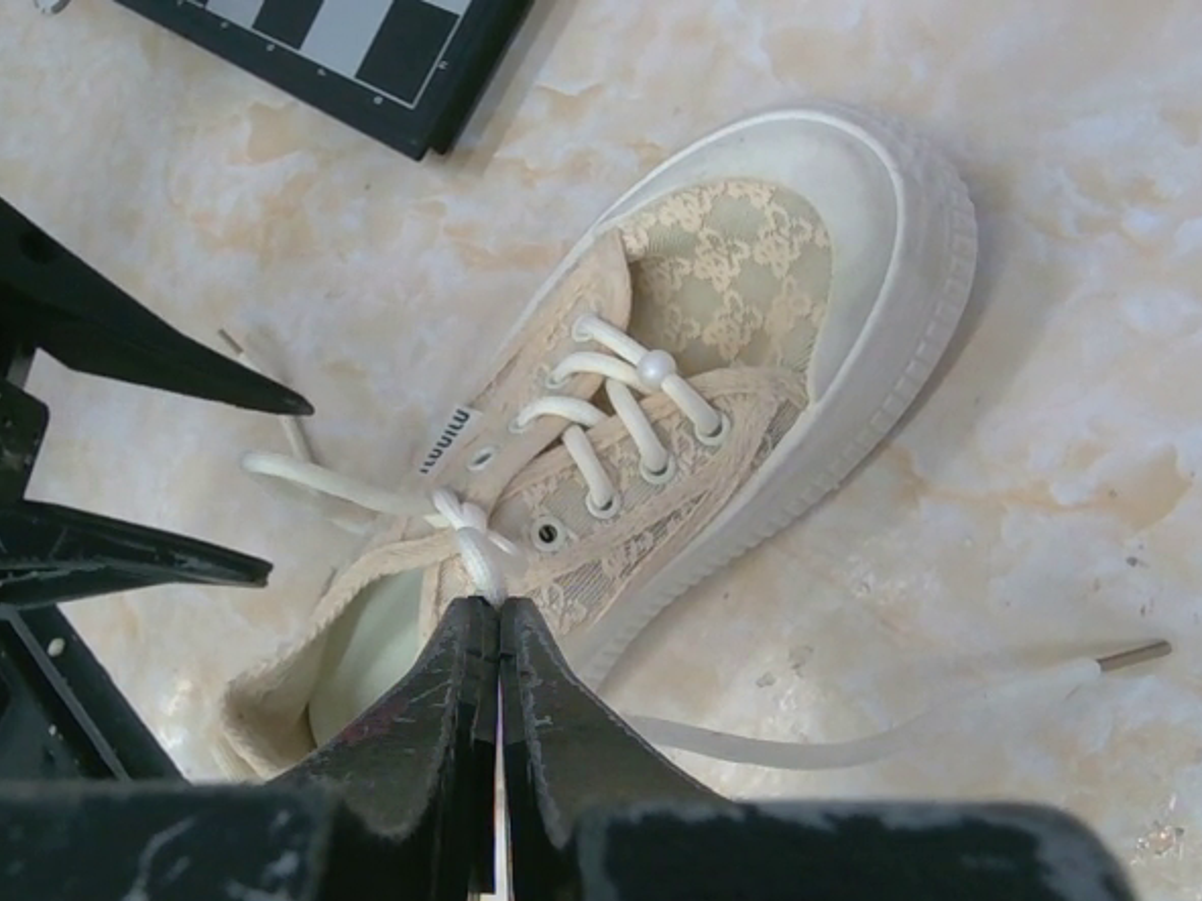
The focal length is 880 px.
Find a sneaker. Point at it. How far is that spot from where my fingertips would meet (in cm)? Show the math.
Where the fingertips would meet: at (497, 616), depth ≈ 14.9 cm
Sneaker: at (714, 365), depth ≈ 22.9 cm
Ahead = object depth - fingertip depth = 22.9 - 14.9 = 8.0 cm
Right of the fingertips ≈ 5.4 cm
Down from the fingertips ≈ -5.4 cm
Straight-line distance = √(ahead² + right² + down²) = √(8.0² + 5.4² + (-5.4)²) = 11.1 cm
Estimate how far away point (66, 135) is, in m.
0.466
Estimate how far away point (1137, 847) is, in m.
0.203
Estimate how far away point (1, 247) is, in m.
0.197
